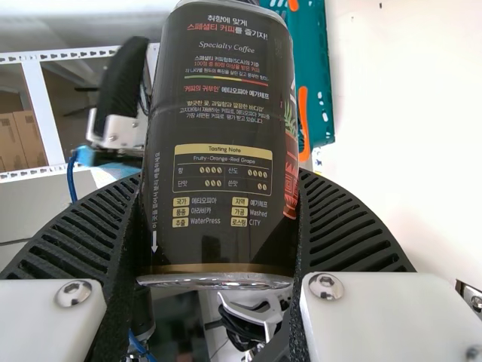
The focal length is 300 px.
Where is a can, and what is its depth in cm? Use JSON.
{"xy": [218, 197], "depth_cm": 8.9}
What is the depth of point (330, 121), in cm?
53.7
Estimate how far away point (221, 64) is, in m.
0.10
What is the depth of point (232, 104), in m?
0.10
